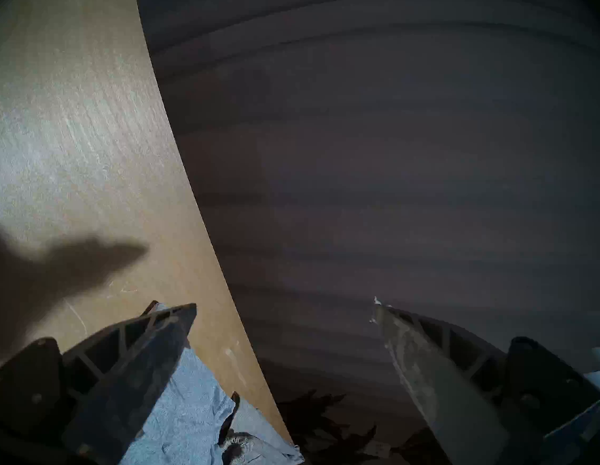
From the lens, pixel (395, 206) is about 0.75 m away.
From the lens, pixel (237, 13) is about 0.58 m away.
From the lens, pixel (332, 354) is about 1.21 m away.
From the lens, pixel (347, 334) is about 1.10 m away.
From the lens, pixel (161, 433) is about 0.18 m away.
